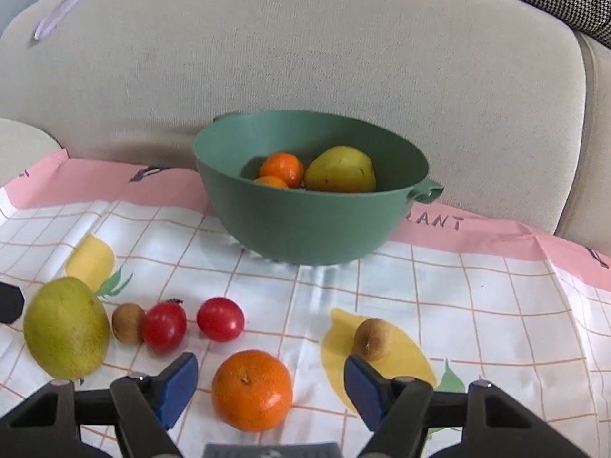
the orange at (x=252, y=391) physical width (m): 0.04
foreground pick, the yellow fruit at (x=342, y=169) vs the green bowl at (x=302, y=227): green bowl
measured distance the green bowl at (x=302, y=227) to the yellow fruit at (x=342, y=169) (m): 0.11
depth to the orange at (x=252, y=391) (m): 0.18
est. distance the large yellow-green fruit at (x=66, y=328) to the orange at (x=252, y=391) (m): 0.12
